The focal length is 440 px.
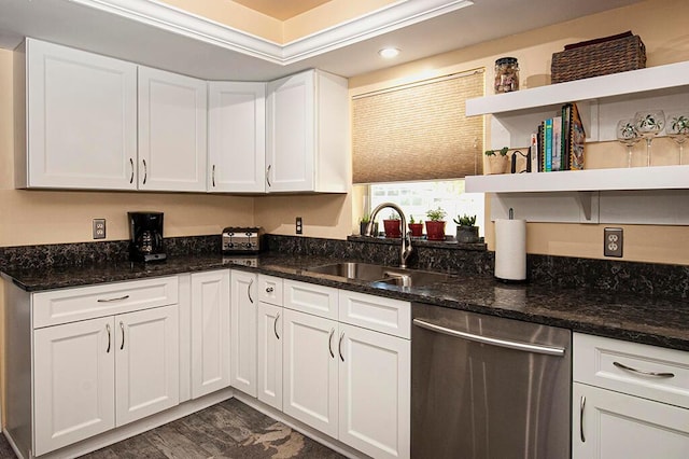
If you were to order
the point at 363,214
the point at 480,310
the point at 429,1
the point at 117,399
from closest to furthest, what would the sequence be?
the point at 480,310, the point at 429,1, the point at 117,399, the point at 363,214

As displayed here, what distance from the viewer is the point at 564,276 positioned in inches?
83.3

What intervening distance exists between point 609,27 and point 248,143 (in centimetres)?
226

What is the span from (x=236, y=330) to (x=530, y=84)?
2.26m

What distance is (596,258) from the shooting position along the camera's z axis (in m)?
2.04

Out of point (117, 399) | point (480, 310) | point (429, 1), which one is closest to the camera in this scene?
point (480, 310)

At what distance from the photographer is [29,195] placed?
2.64 m

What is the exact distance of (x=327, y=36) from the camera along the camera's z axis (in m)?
2.50

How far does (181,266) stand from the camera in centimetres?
272

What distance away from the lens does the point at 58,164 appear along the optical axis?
2.45 metres

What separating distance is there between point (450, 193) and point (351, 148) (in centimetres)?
80

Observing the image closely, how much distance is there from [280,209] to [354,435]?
192 centimetres

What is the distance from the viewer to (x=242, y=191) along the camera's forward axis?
10.5 ft

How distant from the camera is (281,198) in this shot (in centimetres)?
361

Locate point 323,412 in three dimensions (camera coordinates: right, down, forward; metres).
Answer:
(-0.11, 0.98, 2.38)

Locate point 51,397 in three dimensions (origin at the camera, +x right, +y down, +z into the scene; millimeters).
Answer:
(-1462, 834, 2209)

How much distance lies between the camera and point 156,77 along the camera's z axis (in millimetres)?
2844

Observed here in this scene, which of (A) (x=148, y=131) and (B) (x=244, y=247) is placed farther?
(B) (x=244, y=247)

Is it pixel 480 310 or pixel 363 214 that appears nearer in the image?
pixel 480 310

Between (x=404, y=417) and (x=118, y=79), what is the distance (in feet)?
8.15

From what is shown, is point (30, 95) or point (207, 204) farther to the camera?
point (207, 204)

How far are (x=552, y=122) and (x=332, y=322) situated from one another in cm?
141

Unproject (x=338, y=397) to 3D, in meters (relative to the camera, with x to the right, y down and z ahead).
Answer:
(-0.03, 0.86, 2.29)
